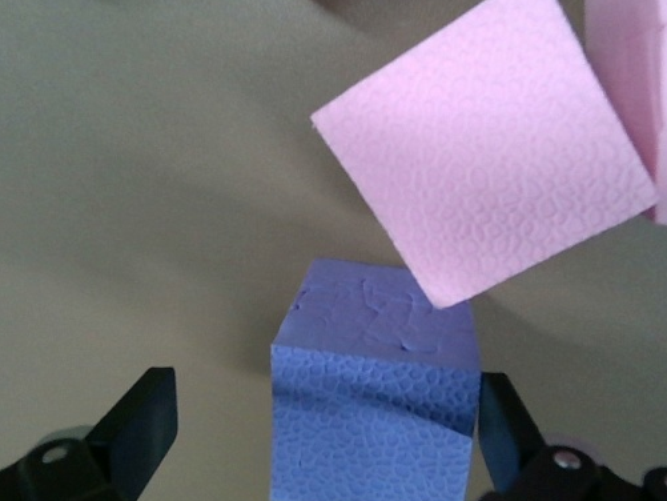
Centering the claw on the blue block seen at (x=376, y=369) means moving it 0.015 m right and 0.018 m up.
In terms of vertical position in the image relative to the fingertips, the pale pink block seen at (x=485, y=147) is further up.
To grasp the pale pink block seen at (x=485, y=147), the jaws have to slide right.
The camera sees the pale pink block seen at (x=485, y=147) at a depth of 0.119 m.
